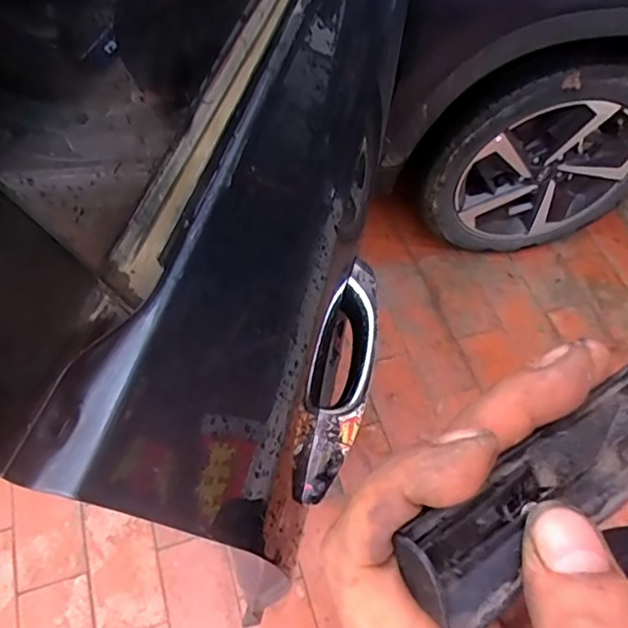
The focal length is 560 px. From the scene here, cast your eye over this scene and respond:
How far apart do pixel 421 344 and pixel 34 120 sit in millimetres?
1144

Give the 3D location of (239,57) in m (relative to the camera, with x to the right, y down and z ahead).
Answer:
(-0.048, -0.166, 0.363)

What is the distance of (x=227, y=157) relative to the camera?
1.049 ft

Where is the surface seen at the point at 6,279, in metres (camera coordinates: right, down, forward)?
(-0.102, -0.011, 0.185)

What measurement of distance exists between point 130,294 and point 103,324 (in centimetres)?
3.2

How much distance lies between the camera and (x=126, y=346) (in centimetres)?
24.3

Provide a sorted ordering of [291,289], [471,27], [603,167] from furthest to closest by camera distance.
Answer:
[603,167] > [471,27] > [291,289]

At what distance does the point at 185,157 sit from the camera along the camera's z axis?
303mm

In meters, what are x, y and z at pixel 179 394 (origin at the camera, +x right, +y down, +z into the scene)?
(-0.061, 0.037, 0.257)

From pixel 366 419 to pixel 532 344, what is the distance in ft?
1.915

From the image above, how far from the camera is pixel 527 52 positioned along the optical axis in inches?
45.62

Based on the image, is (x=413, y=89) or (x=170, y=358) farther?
(x=413, y=89)

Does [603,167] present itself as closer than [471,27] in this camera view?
No

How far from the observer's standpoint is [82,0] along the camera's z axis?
4.110 ft

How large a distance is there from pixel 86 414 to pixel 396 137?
121.1cm

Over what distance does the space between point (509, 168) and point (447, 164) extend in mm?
206

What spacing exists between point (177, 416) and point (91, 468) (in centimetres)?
4.7

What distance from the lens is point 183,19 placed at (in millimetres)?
1309

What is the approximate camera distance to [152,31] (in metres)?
1.301

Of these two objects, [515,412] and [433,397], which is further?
[433,397]

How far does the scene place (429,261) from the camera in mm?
1750

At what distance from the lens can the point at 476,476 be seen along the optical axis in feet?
0.425

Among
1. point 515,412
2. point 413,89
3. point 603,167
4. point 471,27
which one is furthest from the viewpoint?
point 603,167
